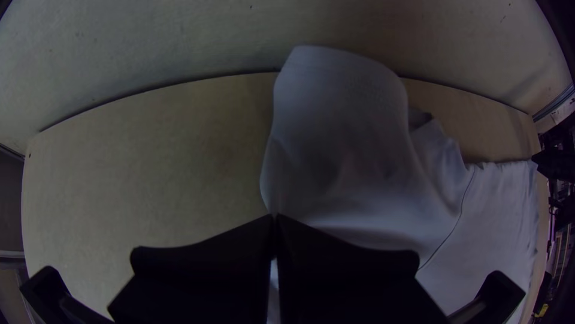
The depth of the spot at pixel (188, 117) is 14.0 cm.
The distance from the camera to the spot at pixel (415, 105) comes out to 16.0 cm.
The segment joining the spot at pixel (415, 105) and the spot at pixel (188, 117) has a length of 20.1 cm.
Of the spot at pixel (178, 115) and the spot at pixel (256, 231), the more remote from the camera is the spot at pixel (178, 115).
